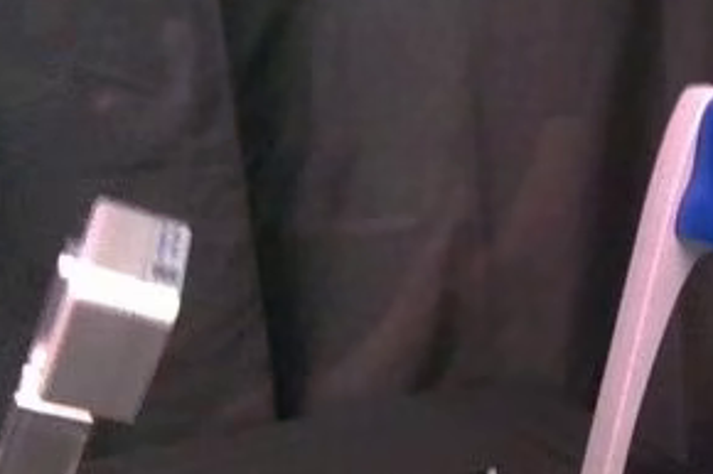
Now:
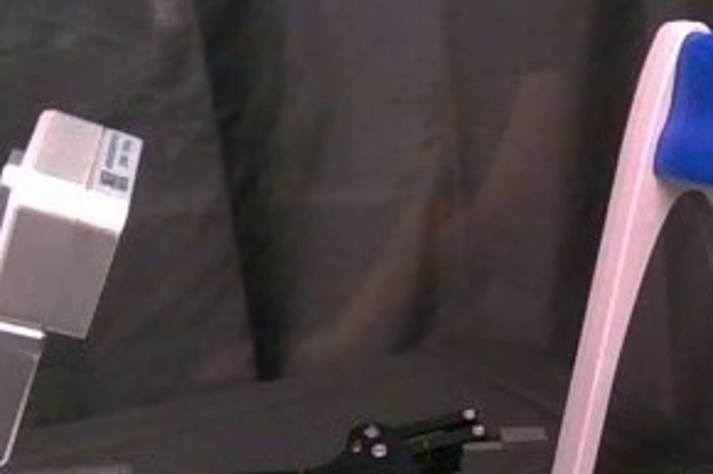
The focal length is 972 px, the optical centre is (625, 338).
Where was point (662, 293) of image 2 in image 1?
[677, 334]
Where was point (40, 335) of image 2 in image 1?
[89, 418]
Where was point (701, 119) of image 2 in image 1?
out of view
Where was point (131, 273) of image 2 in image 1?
hidden
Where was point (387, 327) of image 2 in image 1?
[405, 367]
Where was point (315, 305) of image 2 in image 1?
[335, 345]
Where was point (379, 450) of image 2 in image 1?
out of view
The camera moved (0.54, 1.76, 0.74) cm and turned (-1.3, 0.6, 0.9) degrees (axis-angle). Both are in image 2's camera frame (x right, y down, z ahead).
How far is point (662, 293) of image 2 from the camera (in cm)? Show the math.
Same point in image 1: (677, 334)
Lens distortion: small
Without the rotation = (677, 334) rotated by (1.3, -0.6, -0.9) degrees = (667, 311)
Shift in y = 311 − 293 = 18 px
Pixels from centre = 311 − 338 = -27 px
Depth = (focal length × move down − pixels from centre × move ahead) / shift = (972 × 1.76 − (-27) × 0.74) / 18 = (1710.72 − (-19.98)) / 18 = 1730.7 / 18 = 96.2 cm
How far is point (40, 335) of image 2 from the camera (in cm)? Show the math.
Same point in image 1: (89, 418)
Lens distortion: small
Without the rotation = (89, 418) rotated by (1.3, -0.6, -0.9) degrees = (78, 405)
Shift in y = 405 − 335 = 70 px
Pixels from centre = 405 − 338 = 67 px
Depth = (focal length × move down − pixels from centre × move ahead) / shift = (972 × 1.76 − 67 × 0.74) / 70 = (1710.72 − 49.58) / 70 = 1661.14 / 70 = 23.7 cm
